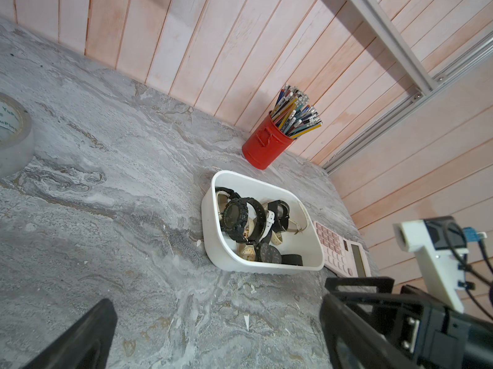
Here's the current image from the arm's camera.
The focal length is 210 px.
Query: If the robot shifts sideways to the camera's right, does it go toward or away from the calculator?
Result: toward
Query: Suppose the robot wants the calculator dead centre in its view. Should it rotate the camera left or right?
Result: right
